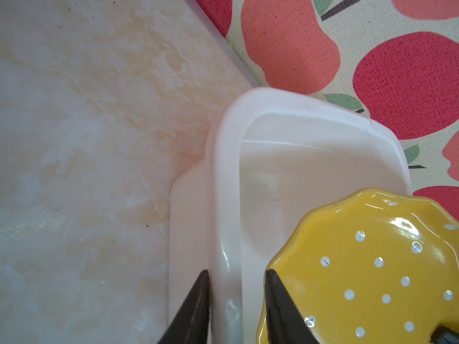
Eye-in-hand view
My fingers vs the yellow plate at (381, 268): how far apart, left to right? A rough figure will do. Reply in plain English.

Just about 0.11 meters to the right.

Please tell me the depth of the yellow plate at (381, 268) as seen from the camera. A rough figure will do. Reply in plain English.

The camera is 0.15 meters from the yellow plate at (381, 268).

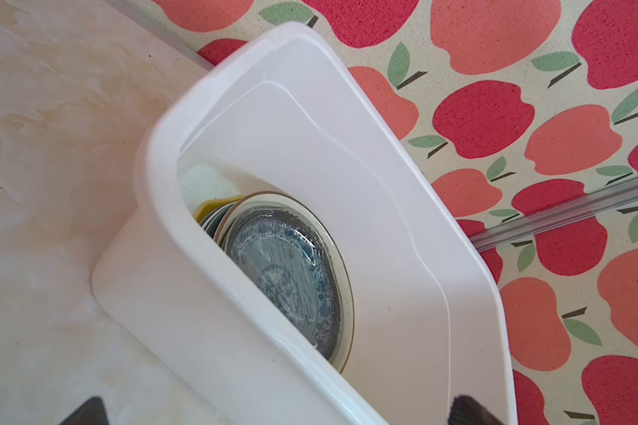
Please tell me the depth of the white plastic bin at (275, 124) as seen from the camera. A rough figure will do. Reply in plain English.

The camera is 0.34 meters from the white plastic bin at (275, 124).

